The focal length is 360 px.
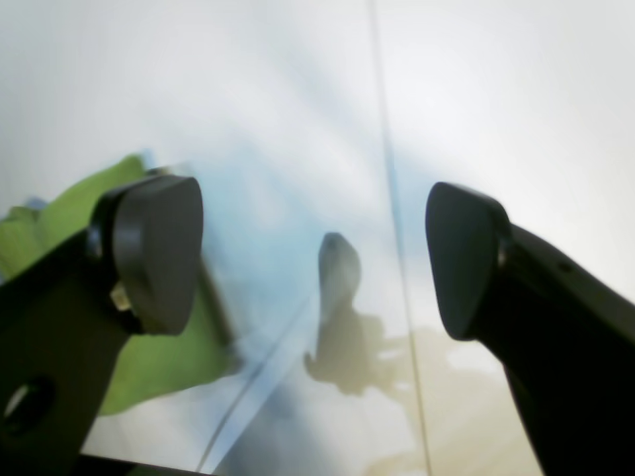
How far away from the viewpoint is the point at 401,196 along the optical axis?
0.210 meters

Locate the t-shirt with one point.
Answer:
(52, 211)

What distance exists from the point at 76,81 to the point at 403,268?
29.6 centimetres

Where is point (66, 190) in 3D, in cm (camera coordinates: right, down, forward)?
(-21.8, -4.1, 31.0)

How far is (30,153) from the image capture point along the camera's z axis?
1.056 ft

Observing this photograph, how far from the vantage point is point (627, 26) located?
0.164 meters

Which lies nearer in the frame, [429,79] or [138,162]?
[429,79]

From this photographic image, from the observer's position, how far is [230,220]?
0.254 m

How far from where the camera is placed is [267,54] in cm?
22.8

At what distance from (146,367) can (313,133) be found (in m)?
0.225

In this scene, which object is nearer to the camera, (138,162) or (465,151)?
(465,151)

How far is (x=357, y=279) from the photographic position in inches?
8.88

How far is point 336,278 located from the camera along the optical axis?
231mm

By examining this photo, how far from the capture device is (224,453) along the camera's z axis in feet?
0.933

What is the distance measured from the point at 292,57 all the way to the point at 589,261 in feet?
0.652

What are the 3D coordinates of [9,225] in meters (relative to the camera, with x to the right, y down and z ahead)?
(-0.291, -0.012, 0.334)

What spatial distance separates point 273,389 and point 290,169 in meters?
0.155
